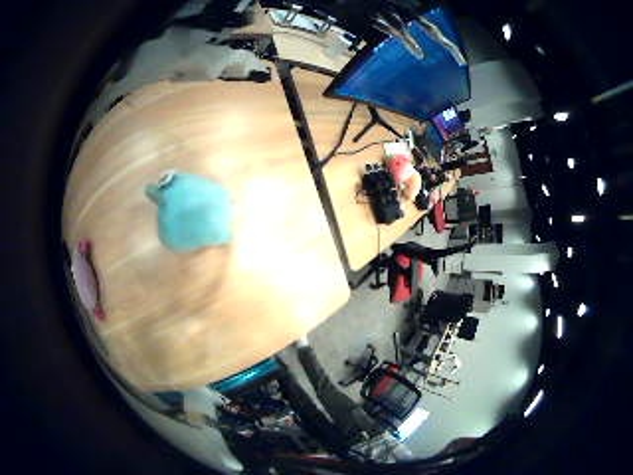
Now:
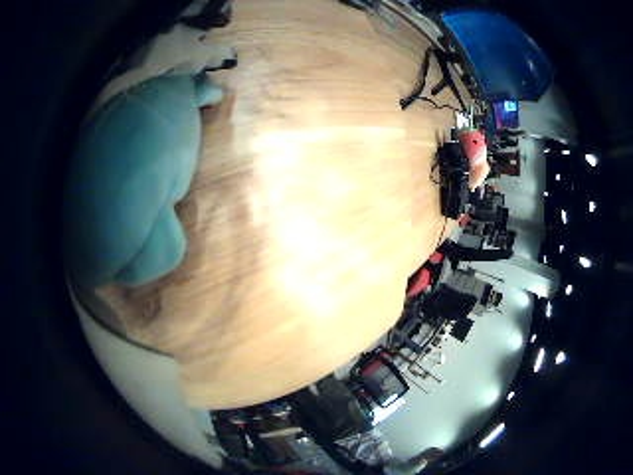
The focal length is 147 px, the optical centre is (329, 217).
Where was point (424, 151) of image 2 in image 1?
[344, 187]
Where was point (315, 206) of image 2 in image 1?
[271, 223]
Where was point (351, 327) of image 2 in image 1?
[303, 290]
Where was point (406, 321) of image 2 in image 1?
[411, 336]
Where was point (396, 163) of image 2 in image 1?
[308, 200]
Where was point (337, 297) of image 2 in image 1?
[288, 264]
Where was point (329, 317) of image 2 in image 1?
[286, 277]
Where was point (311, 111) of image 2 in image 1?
[266, 190]
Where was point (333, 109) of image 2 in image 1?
[274, 187]
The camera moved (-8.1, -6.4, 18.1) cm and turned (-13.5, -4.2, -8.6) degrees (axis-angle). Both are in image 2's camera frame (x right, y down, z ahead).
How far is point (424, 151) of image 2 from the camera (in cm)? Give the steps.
Match in image 1: (344, 187)
Lens distortion: too large to triangulate
Depth ≈ 24.3 cm
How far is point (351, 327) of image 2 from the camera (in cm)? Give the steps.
Match in image 1: (303, 290)
Lens distortion: too large to triangulate
Depth ≈ 16.1 cm
